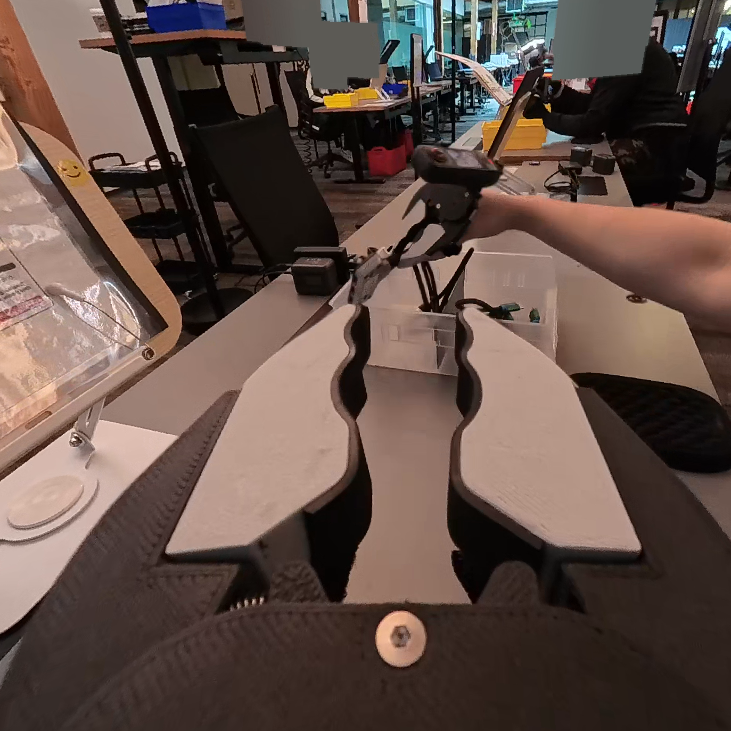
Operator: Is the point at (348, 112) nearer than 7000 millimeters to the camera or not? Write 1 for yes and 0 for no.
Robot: 1
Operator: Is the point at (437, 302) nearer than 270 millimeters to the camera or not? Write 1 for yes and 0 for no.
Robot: 0
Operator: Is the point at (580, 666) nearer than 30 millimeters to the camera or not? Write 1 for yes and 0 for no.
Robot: 0
